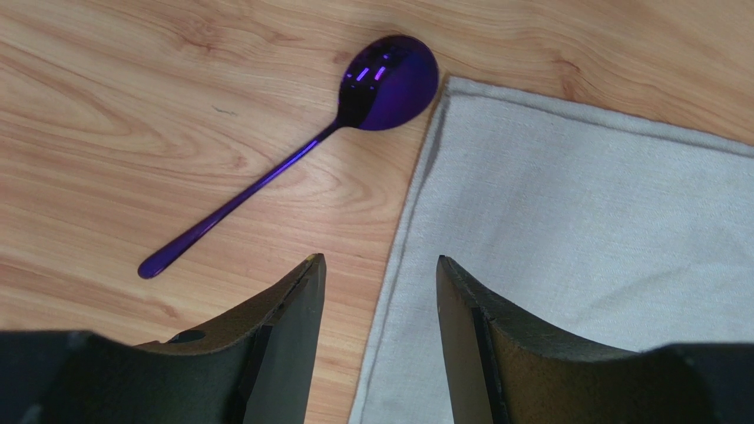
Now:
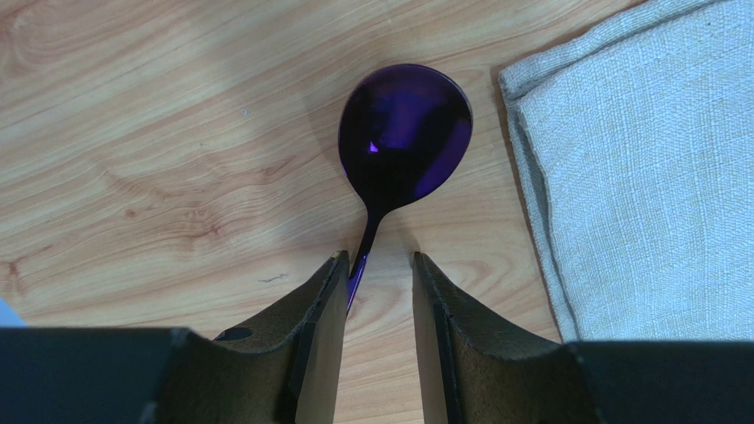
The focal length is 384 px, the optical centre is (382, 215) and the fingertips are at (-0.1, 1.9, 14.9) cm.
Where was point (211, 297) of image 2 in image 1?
[163, 94]
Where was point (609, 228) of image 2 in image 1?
[452, 210]
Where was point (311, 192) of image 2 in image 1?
[297, 70]
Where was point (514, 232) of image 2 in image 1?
[400, 180]
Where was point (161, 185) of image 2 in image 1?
out of view
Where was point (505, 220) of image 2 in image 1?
[400, 169]
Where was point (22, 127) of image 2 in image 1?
out of view
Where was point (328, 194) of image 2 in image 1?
[307, 79]
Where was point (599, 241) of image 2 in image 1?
[443, 214]
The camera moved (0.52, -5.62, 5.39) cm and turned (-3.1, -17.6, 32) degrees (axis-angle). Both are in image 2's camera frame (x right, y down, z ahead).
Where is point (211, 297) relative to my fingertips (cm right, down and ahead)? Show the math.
Same point in image 1: (163, 94)
Lens distortion: small
Corrected for the turn = (163, 94) rotated by (3.1, 17.6, -32) degrees = (263, 178)
Shift in y = 178 - 297 = -119 px
Pixels from centre = 178 - 215 = -37 px
Depth = (focal length * move down - pixels from centre * move ahead) / shift = (384 * (-5.62) - (-37) * 5.39) / (-119) = (-2158.08 - (-199.43)) / (-119) = -1958.65 / (-119) = 16.5 cm
Right of the camera = (x - centre x) * depth / focal length = (211 - 382) * 16.5 / 384 = -7.3 cm
Down from the camera = (y - centre y) * depth / focal length = (297 - 215) * 16.5 / 384 = 3.5 cm
Offset = (right, down, depth) - fingertips = (-7.3, 3.5, 16.5) - (-0.1, 1.9, 14.9) = (-7.2, 1.6, 1.6) cm
Between the fingers? no
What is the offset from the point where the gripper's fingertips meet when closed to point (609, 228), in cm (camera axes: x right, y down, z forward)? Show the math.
Same point in image 1: (452, 210)
Lens distortion: small
Corrected for the turn = (452, 210) rotated by (3.1, 17.6, -32) degrees = (558, 113)
Shift in y = 113 - 228 = -115 px
Pixels from centre = 113 - 215 = -102 px
Depth = (focal length * move down - pixels from centre * move ahead) / shift = (384 * (-5.62) - (-102) * 5.39) / (-115) = (-2158.08 - (-549.78)) / (-115) = -1608.3 / (-115) = 14.0 cm
Right of the camera = (x - centre x) * depth / focal length = (609 - 382) * 14.0 / 384 = 8.3 cm
Down from the camera = (y - centre y) * depth / focal length = (228 - 215) * 14.0 / 384 = 0.5 cm
Offset = (right, down, depth) - fingertips = (8.3, 0.5, 14.0) - (-0.1, 1.9, 14.9) = (8.4, -1.4, -0.9) cm
Between the fingers? no
